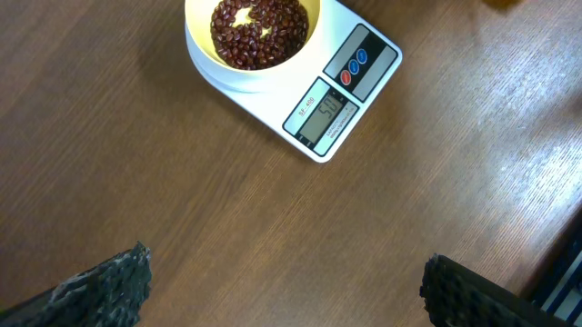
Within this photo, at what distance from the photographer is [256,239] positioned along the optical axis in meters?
0.325

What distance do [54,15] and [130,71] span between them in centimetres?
11.9

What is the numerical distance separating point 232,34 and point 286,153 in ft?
0.435

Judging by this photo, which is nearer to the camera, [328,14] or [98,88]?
[328,14]

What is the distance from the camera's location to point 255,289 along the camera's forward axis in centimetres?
32.1

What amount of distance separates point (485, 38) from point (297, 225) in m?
0.299

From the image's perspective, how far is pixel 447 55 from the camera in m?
0.331

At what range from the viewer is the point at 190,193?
1.084ft

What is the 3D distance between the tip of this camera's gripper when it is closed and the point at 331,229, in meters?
0.235

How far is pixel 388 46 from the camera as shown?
0.315 metres

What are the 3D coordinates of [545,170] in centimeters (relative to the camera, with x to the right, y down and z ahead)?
(27.8, 0.7, 32.0)

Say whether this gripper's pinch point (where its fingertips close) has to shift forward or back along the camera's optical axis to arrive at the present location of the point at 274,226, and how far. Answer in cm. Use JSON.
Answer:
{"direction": "forward", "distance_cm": 23.0}

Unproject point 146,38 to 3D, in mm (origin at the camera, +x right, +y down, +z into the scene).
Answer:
(-170, -148, 345)

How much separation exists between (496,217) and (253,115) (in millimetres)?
289

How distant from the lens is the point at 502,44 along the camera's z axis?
0.330 meters

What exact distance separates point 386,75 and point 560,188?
8.93 inches

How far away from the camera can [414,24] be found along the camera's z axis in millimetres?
335

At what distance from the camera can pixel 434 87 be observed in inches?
12.98

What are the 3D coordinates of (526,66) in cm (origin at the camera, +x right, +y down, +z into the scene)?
(26.3, -10.9, 32.8)

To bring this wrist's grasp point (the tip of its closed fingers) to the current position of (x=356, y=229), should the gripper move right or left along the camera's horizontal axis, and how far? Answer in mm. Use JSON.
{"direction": "right", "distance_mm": 71}

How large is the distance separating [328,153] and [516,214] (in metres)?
0.217

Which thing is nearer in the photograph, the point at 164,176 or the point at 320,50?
the point at 320,50

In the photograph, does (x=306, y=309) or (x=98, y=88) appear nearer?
(x=306, y=309)

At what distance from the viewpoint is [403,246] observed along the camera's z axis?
320 mm

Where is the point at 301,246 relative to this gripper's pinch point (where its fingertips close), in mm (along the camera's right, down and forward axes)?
(12, 57, 228)
